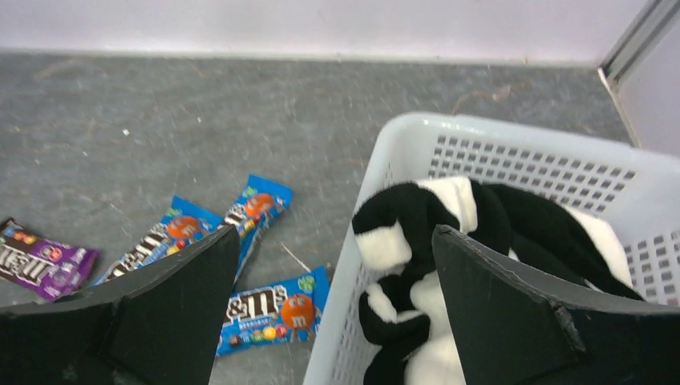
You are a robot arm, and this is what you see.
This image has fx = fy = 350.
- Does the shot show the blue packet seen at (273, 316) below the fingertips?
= yes
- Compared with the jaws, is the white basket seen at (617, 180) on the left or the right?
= right
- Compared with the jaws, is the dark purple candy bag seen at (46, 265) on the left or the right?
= left
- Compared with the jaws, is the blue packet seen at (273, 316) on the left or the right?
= left
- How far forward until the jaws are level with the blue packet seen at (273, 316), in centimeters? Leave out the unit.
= 2.6
